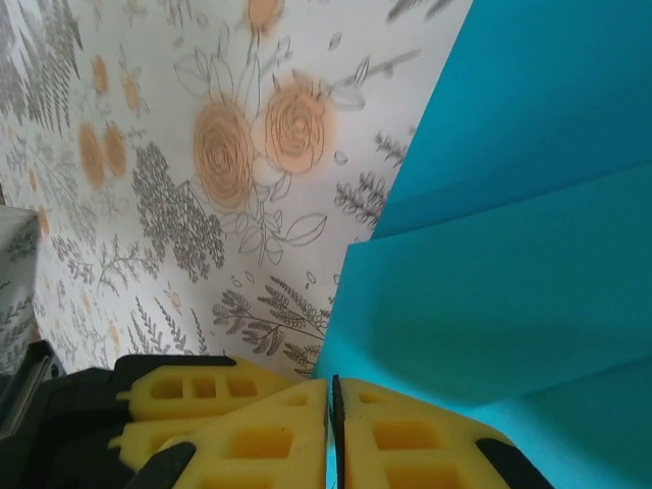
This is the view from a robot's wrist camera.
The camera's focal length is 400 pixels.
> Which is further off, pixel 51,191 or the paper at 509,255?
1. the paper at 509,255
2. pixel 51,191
2.
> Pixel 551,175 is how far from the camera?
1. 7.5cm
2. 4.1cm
1.
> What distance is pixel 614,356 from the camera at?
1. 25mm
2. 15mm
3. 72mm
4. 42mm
3.
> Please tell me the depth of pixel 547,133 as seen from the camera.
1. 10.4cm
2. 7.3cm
2.
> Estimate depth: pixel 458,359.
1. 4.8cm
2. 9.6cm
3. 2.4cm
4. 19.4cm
2.
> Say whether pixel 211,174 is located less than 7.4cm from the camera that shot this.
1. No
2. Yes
1.
